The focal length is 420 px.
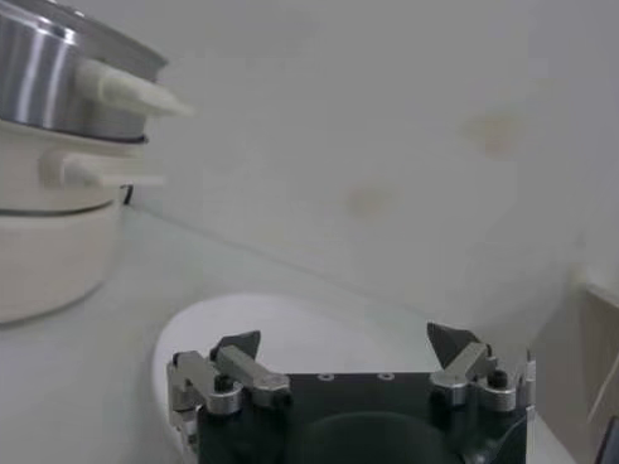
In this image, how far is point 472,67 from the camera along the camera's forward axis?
63.6cm

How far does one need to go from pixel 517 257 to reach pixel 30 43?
69.0cm

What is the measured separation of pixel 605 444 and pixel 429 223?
37.3cm

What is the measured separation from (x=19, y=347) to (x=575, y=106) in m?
0.77

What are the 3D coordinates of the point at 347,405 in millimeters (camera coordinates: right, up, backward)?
(13, -60, -143)

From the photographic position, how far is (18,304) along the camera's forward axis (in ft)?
1.00

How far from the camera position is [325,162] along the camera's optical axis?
2.179ft

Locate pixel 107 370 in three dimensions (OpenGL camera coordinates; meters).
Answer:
(-0.146, -0.100, -0.304)

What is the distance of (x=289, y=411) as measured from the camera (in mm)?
142

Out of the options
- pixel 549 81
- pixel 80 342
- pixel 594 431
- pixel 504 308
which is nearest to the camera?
pixel 80 342

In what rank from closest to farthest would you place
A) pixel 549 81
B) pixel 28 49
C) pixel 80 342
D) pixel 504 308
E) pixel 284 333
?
pixel 28 49
pixel 80 342
pixel 284 333
pixel 549 81
pixel 504 308

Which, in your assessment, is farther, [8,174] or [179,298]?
[179,298]

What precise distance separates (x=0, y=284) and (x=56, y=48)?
159mm

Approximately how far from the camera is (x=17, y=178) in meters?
0.27

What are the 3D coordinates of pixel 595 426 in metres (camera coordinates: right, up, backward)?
(0.382, -0.260, -0.528)

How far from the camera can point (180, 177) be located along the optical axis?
672 millimetres

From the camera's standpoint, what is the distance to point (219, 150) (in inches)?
26.16

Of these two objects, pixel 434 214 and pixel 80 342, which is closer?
pixel 80 342

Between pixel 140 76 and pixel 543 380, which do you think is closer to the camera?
pixel 140 76

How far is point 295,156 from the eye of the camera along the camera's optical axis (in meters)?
0.66

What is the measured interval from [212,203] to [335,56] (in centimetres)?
30.1

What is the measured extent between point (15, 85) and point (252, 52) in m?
0.45

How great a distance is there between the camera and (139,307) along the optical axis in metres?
0.40
